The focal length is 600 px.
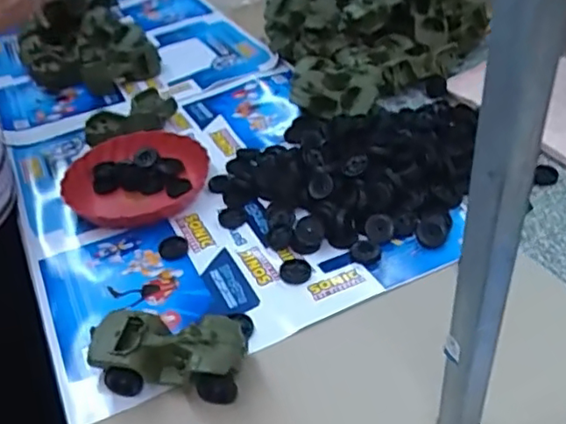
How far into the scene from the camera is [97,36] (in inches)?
53.54

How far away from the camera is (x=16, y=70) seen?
59.04 inches

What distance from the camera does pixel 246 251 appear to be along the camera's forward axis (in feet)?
2.894

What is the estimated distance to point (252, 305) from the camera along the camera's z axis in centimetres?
79.2

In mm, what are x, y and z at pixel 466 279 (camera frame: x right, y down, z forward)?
(146, 53, 474)

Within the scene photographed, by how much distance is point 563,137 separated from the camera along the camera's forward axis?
3.394 ft

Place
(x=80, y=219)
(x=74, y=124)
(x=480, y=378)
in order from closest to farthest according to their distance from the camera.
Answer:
(x=480, y=378) → (x=80, y=219) → (x=74, y=124)

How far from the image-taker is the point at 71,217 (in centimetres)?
95.6

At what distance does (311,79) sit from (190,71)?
364 mm

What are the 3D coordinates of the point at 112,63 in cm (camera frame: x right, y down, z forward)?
(-37.8, -33.0, 132.2)

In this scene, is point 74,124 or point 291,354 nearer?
point 291,354

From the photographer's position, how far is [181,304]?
0.820 metres

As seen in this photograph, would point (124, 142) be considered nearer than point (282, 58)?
Yes

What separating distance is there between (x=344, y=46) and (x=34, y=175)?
677 mm

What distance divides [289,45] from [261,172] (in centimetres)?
44.2

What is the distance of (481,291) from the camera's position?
47.8 cm

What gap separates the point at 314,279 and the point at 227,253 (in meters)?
0.142

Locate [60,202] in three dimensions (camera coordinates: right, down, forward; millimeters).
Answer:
(-357, -15, 953)

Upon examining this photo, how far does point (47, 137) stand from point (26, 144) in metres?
0.051

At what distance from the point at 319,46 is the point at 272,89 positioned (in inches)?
5.30

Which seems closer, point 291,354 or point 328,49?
point 291,354

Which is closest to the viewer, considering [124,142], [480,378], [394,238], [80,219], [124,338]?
[480,378]

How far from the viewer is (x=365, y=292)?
0.799 m
